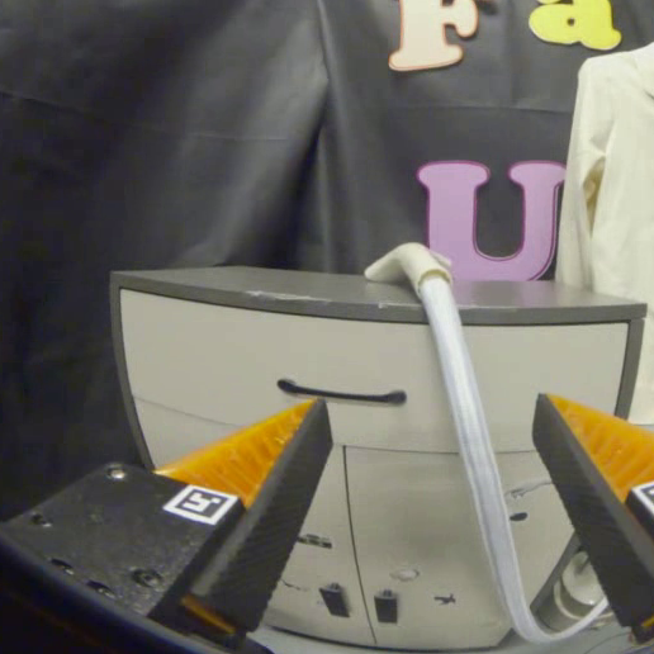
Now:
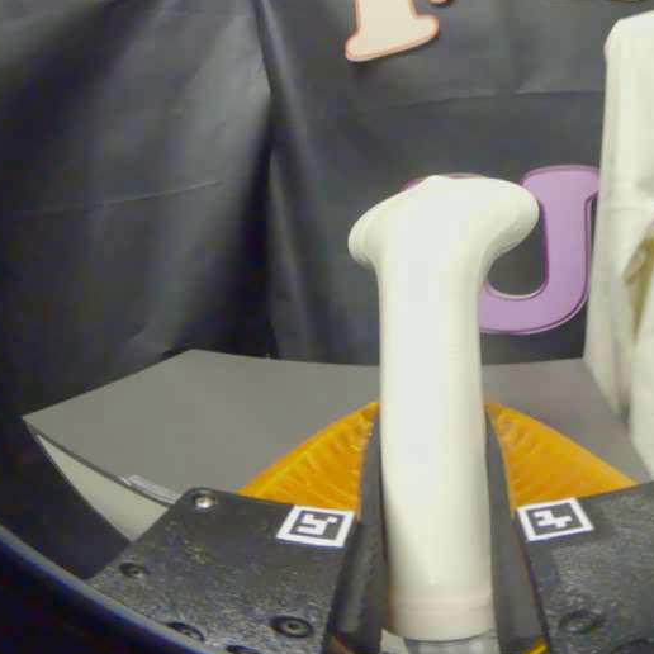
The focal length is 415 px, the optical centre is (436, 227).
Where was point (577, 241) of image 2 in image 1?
[547, 216]
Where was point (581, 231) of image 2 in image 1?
[551, 209]
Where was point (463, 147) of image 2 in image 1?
[469, 142]
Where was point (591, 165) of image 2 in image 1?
[561, 161]
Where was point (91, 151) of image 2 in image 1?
[192, 93]
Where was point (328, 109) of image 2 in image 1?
[364, 104]
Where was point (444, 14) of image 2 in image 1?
[467, 45]
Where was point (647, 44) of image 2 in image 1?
[601, 71]
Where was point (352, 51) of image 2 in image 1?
[394, 62]
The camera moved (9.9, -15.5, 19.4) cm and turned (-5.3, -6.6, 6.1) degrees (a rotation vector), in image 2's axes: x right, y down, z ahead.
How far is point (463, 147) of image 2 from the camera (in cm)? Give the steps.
Same point in image 1: (469, 142)
Lens distortion: too large to triangulate
Estimated depth ≈ 65.3 cm
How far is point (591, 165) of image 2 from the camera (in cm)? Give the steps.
Same point in image 1: (561, 161)
Lens distortion: too large to triangulate
Estimated depth ≈ 61.5 cm
